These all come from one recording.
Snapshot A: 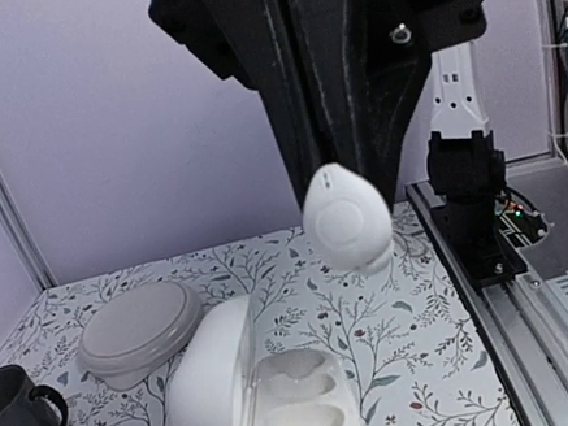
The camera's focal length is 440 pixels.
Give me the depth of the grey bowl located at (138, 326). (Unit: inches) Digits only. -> 20.6
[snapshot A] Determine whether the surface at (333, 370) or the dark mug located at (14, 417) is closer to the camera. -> surface at (333, 370)
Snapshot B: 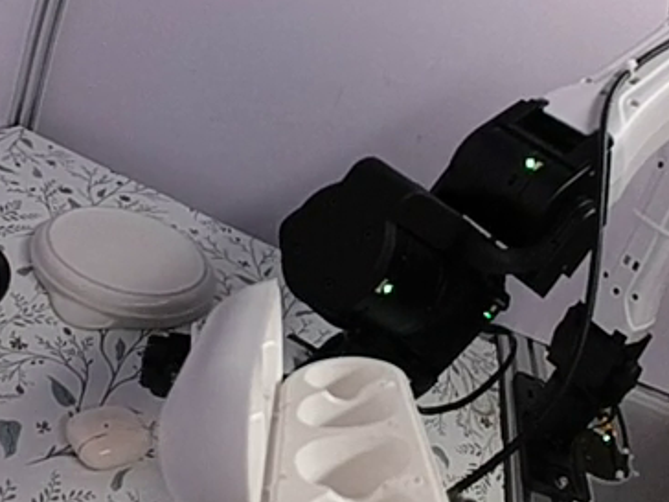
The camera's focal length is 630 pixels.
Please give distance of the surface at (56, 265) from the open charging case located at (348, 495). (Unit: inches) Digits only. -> 19.4
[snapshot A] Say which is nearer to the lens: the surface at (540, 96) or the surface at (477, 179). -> surface at (477, 179)
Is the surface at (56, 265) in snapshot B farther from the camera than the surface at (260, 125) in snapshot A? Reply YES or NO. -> NO
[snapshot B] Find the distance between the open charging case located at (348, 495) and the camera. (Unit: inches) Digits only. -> 3.2
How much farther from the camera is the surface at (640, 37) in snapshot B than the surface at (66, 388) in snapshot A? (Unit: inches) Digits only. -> 5.8
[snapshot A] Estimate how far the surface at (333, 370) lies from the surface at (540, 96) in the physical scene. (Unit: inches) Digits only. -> 29.1
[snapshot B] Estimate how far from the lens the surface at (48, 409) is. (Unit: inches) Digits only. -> 15.6
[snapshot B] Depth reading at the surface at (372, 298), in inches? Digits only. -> 10.1
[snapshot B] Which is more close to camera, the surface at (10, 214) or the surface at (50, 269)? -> surface at (50, 269)
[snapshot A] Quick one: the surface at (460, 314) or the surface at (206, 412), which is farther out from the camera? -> surface at (460, 314)
